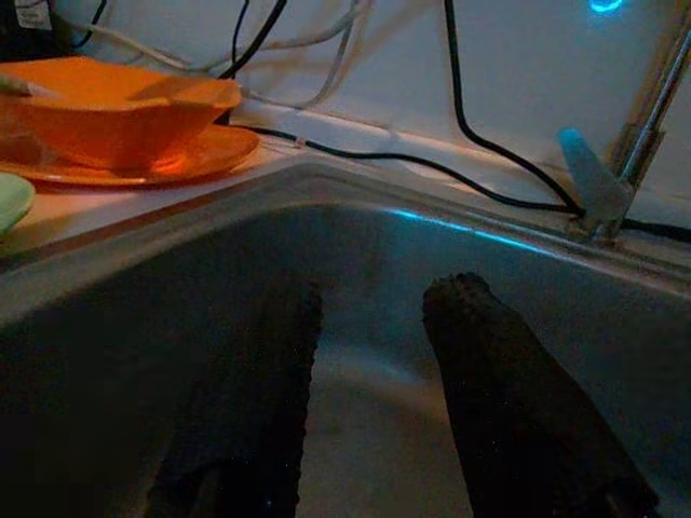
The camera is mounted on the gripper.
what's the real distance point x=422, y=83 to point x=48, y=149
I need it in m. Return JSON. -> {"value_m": 0.323}
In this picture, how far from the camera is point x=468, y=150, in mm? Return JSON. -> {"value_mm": 416}
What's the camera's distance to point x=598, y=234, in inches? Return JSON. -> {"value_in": 13.6}
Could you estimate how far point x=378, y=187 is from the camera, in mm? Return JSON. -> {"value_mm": 392}
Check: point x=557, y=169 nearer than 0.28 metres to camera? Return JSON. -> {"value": false}
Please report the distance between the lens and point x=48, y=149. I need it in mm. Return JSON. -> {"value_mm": 314}
